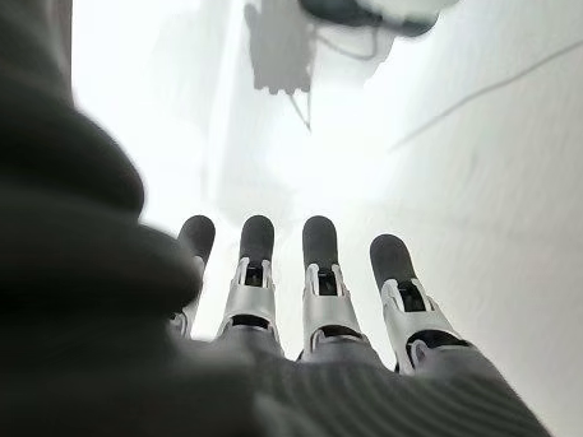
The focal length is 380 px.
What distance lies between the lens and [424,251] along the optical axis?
0.604 metres

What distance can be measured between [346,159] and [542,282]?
348mm

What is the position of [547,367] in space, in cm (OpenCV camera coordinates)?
(40.7, 23.9, 65.0)

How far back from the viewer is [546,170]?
0.573 meters

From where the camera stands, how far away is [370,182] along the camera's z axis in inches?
22.83

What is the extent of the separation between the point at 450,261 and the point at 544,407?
0.309 meters

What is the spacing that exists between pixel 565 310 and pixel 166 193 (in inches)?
25.28

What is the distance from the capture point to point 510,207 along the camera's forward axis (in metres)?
0.588

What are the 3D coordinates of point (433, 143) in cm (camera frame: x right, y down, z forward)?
(20.1, -10.8, 57.2)

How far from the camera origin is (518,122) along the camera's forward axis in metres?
0.560

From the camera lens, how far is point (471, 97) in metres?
0.555

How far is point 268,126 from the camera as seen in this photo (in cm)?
56.7

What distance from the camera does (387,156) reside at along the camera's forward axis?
575 millimetres

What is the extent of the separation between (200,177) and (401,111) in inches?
12.25

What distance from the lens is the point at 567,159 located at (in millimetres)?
568

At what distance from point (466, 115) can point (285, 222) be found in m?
0.296

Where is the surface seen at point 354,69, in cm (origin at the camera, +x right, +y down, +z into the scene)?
(8.5, -20.7, 54.0)

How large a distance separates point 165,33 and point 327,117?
0.873 feet
